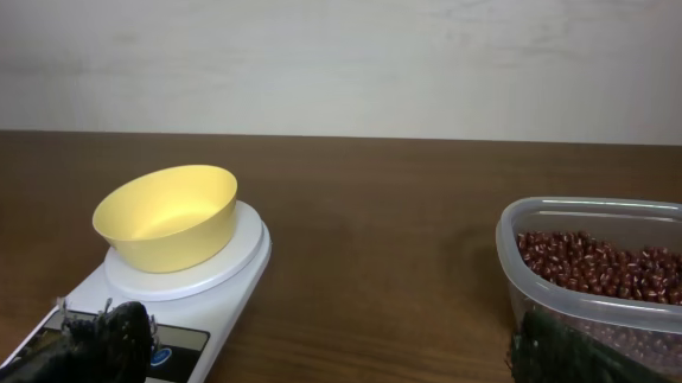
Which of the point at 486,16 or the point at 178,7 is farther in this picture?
the point at 178,7

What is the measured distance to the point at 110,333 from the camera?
79 millimetres

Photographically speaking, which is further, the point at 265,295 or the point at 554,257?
the point at 265,295

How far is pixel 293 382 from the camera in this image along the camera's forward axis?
27.0 centimetres

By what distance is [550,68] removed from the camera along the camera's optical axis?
0.523 meters

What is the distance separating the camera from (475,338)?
0.291 m

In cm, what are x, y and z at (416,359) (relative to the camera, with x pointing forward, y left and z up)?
(27.9, -5.5, -12.1)

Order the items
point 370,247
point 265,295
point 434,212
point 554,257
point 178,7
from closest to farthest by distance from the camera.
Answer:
point 554,257
point 265,295
point 370,247
point 434,212
point 178,7

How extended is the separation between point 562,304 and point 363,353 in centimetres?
13.9

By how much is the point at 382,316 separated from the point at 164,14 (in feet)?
1.877

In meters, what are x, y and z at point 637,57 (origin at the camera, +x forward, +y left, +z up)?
(0.494, -0.384, 0.174)

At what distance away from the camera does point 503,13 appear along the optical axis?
0.502 metres

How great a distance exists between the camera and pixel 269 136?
666 mm

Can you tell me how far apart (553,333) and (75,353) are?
0.307 ft

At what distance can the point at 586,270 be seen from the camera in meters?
0.281

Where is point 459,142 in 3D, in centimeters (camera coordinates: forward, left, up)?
(59.4, -18.3, 7.5)

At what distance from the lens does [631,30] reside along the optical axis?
481 millimetres

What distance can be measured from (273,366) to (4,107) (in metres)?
0.858

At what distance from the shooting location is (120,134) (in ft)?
2.397

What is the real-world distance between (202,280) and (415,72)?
418 mm

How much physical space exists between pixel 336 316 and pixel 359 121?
0.374 m

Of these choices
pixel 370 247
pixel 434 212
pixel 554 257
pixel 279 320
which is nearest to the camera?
pixel 554 257

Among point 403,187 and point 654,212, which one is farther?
point 403,187
